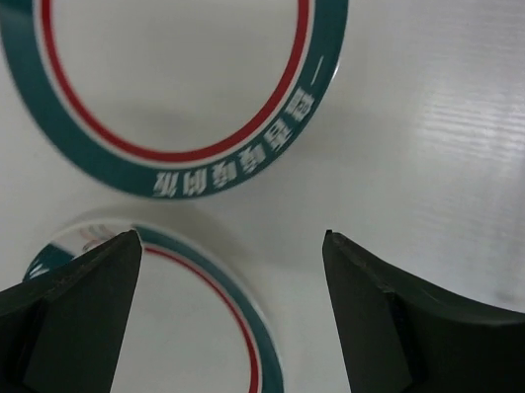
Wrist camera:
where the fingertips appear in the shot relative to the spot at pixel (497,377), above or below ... Above.
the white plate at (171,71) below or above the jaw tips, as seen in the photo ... Above.
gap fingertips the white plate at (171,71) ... 12.1 cm.
